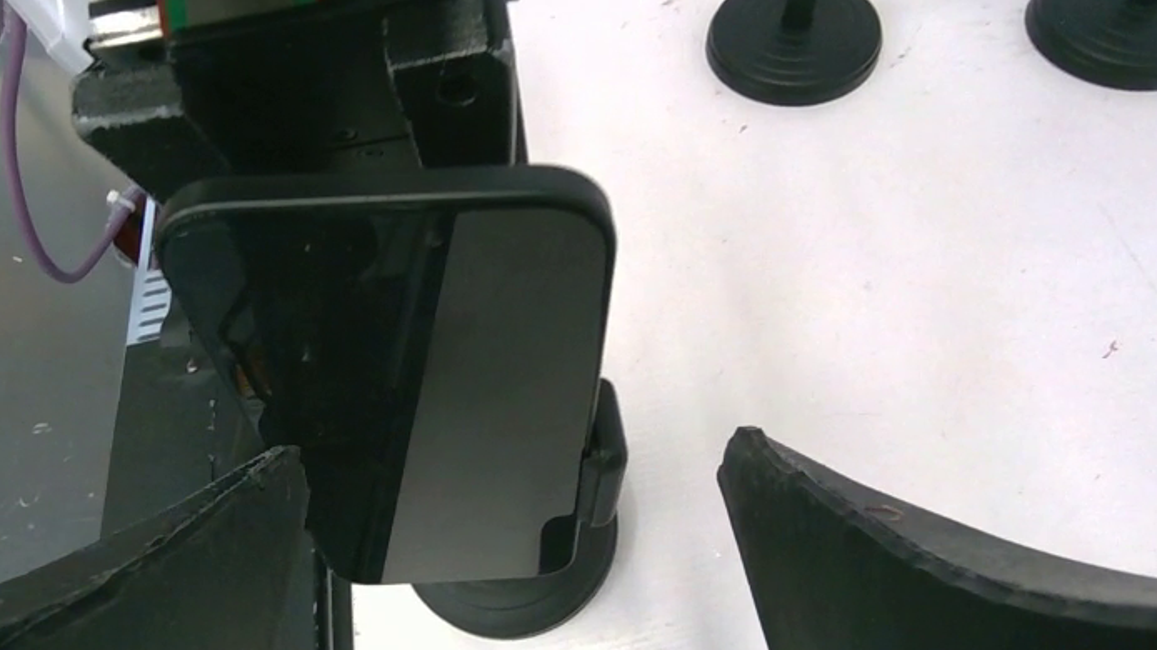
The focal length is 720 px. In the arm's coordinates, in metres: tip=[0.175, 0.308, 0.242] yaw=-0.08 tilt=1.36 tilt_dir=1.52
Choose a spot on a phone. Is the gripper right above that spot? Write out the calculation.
Phone: pixel (392, 295)
Where the gripper would land: (514, 453)
Error right in the image ≈ -0.013 m
Error up in the image ≈ 0.010 m
Image right, in the arm's axes = (cos(yaw), sin(yaw)) = (cos(-0.08), sin(-0.08)) = (0.997, -0.080)
Image up, in the arm's axes = (-sin(yaw), cos(yaw)) = (0.080, 0.997)
Move = error right × image right + error up × image up = -0.013 × (0.997, -0.080) + 0.010 × (0.080, 0.997) = (-0.012, 0.011) m
Target = tip + move = (0.175, 0.308) + (-0.012, 0.011) = (0.163, 0.319) m
Length of the move = √((-0.012)² + 0.011²) = 0.016 m
Lined up (within 0.02 m)? 0.016 < 0.02, so yes
